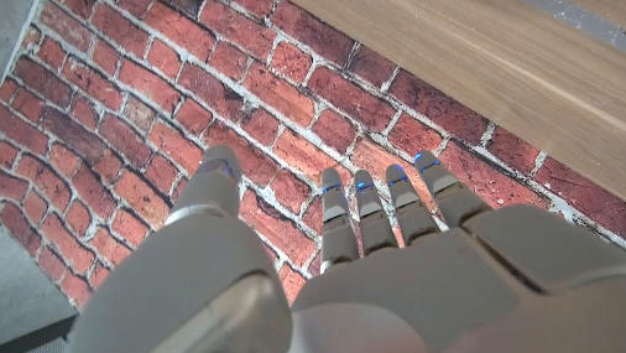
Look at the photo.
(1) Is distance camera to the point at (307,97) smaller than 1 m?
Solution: Yes.
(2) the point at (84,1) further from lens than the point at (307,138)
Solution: Yes.
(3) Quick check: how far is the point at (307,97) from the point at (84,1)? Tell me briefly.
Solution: approx 0.624 m
